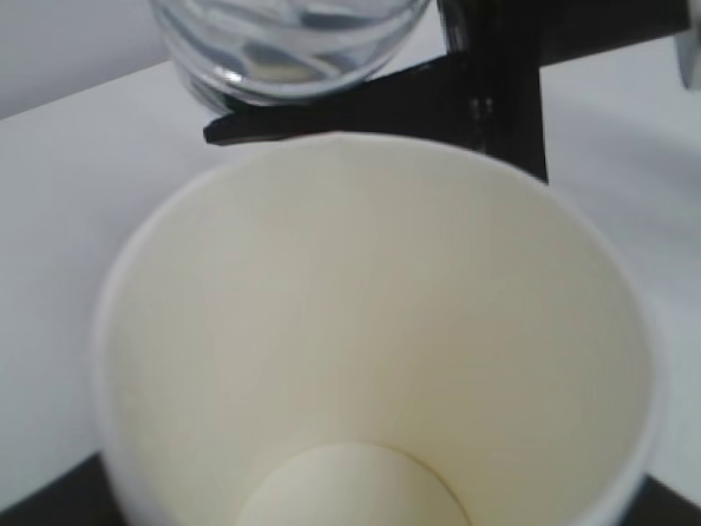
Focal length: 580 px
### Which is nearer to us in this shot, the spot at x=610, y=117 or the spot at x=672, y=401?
the spot at x=672, y=401

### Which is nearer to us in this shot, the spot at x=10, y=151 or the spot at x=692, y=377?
the spot at x=692, y=377

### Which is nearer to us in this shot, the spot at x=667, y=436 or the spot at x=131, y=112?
the spot at x=667, y=436

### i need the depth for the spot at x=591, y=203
333 millimeters

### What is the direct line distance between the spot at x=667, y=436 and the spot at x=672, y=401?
18 millimeters

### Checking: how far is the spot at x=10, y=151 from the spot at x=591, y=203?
337 millimeters

